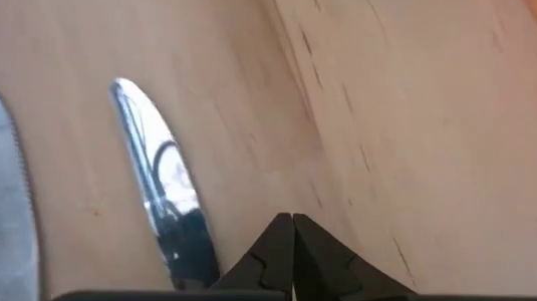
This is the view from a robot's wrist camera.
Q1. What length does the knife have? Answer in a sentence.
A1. At its longest, the knife measures roughly 8cm.

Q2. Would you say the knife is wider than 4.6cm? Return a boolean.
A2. false

